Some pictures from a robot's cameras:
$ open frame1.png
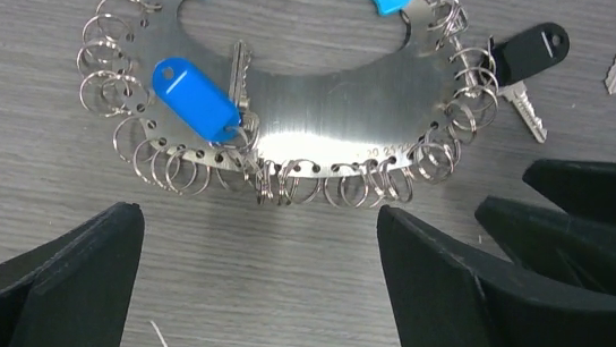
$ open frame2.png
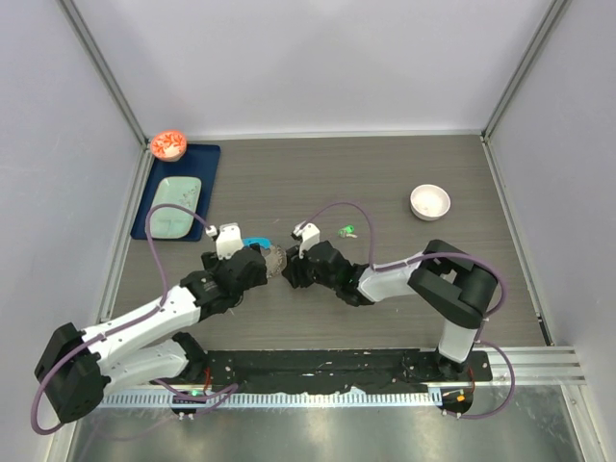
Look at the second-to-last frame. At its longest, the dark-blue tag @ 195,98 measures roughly 5 centimetres.
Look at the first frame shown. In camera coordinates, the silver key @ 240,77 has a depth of 22 centimetres.
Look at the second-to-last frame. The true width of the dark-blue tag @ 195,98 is 2 centimetres.
